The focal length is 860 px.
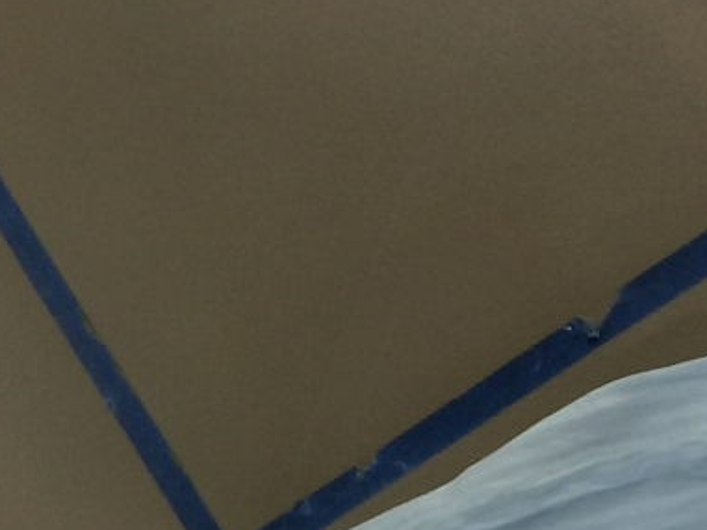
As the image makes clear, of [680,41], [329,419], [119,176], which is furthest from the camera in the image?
[119,176]

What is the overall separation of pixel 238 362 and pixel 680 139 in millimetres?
133

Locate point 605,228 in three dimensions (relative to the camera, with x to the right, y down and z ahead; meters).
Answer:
(0.064, -0.009, 0.214)

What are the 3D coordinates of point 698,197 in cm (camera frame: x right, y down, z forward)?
(8.5, -1.7, 20.8)

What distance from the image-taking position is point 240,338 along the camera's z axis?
24.6cm

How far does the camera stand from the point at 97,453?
0.848 feet

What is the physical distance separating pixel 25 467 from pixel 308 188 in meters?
0.12

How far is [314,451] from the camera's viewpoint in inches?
9.30

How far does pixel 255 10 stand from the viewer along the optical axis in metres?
0.25

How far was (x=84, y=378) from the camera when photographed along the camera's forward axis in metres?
0.26

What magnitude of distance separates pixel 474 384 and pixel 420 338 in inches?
0.75

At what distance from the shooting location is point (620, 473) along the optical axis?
0.21 m

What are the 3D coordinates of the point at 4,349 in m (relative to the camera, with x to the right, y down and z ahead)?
(-0.107, 0.026, 0.273)

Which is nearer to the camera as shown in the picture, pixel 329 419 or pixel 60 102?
pixel 329 419

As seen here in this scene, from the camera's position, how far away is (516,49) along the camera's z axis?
0.23 meters

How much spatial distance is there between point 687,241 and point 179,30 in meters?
0.15

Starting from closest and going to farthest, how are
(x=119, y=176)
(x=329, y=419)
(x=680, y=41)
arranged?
(x=680, y=41) < (x=329, y=419) < (x=119, y=176)

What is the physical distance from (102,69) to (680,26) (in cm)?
16.5

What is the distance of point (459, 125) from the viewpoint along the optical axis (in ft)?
0.75

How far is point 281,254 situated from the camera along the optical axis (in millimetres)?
244

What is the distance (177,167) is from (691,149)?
0.14 metres

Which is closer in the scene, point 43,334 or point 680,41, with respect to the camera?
point 680,41

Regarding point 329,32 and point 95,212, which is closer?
point 329,32
